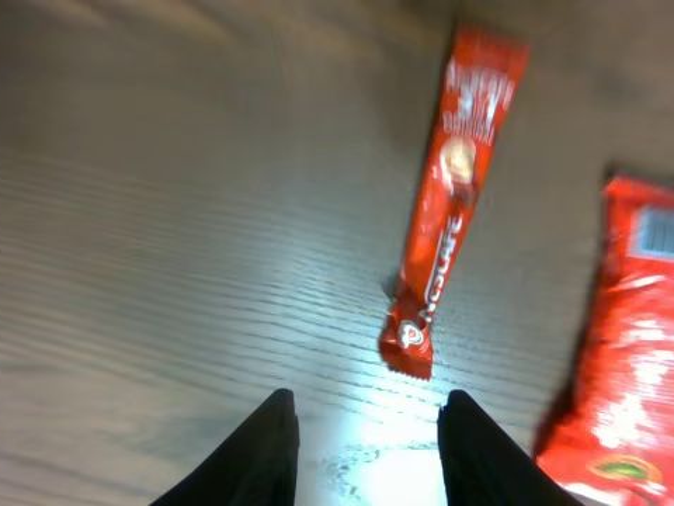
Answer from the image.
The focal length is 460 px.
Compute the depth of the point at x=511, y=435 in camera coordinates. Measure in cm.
23.5 cm
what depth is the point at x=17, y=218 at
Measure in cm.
23.9 cm
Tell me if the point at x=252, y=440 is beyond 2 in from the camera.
Yes
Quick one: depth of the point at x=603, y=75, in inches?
7.4 in
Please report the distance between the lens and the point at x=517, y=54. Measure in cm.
18.9 cm
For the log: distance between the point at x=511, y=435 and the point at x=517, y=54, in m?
0.187 m
